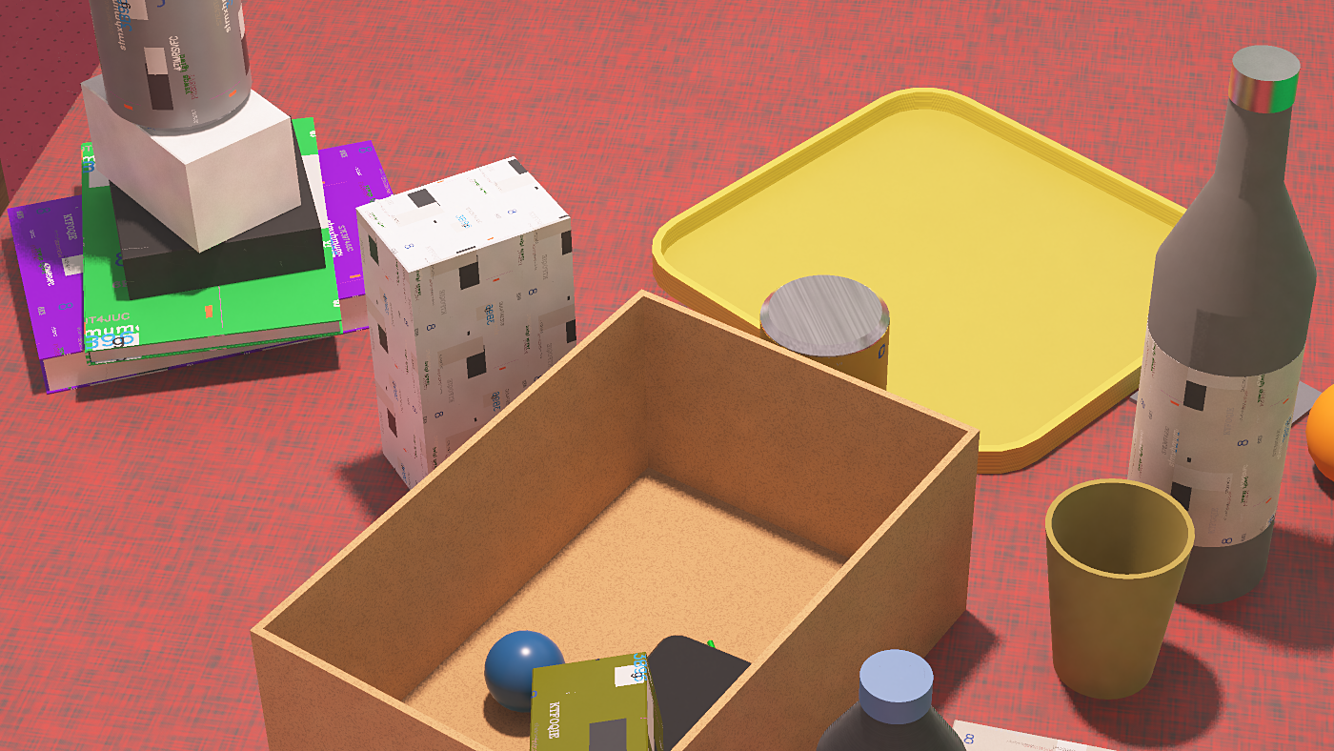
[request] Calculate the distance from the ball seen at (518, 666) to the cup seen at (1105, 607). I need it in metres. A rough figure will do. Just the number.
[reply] 0.3
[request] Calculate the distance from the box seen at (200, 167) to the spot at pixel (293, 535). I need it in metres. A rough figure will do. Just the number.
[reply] 0.2
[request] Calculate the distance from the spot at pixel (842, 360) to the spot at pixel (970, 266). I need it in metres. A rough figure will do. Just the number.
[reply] 0.3
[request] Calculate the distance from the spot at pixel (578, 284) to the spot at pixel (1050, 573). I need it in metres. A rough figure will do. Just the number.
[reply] 0.4
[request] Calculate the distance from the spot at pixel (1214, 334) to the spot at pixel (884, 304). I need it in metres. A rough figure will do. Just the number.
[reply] 0.2
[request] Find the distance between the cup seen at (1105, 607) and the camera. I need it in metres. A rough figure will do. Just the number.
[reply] 1.2
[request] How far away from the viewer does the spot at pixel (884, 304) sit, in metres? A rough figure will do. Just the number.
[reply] 1.4
